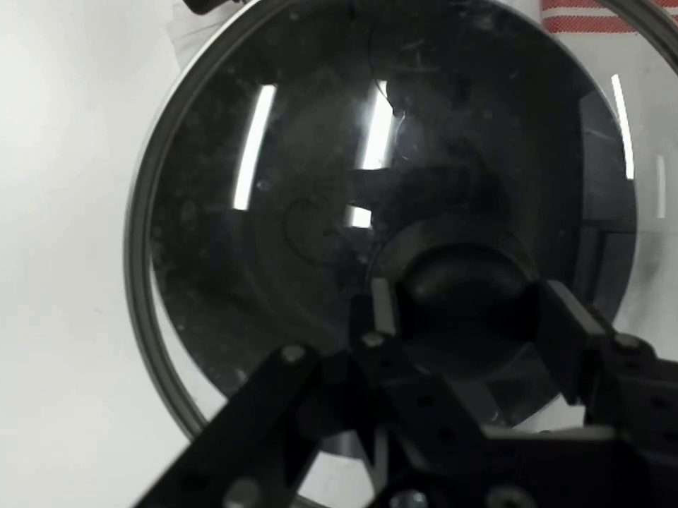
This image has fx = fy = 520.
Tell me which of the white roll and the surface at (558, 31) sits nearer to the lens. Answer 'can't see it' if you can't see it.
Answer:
can't see it
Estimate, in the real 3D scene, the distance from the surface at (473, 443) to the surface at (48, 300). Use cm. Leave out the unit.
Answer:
38.8
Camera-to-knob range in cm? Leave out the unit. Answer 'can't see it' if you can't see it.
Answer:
15.6
